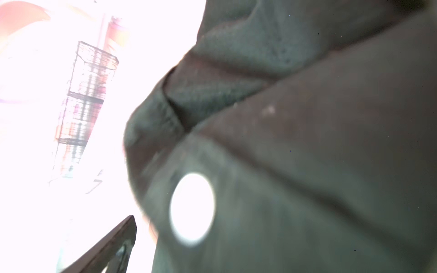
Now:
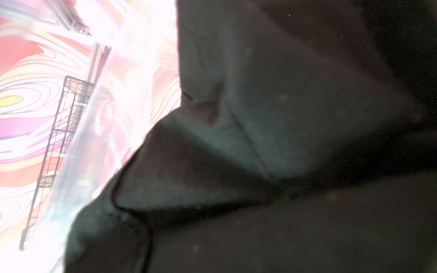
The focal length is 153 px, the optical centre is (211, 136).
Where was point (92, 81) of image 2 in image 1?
[101, 48]
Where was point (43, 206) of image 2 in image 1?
[63, 163]
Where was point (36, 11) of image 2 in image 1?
out of view
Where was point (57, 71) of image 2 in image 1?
[69, 36]
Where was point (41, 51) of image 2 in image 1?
[53, 15]
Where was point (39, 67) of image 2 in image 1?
[51, 31]
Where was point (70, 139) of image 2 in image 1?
[84, 103]
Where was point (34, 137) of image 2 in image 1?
[52, 99]
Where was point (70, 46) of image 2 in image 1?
[80, 11]
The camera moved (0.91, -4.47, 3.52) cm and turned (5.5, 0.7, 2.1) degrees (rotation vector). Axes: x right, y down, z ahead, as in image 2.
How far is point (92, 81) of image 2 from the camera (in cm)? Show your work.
In image 1: (101, 48)
Lens distortion: small, but non-square pixels can throw off triangulation
Depth by eye ≈ 50.5 cm
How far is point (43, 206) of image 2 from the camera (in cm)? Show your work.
In image 1: (63, 163)
Lens distortion: small, but non-square pixels can throw off triangulation
Depth by eye ≈ 45.2 cm
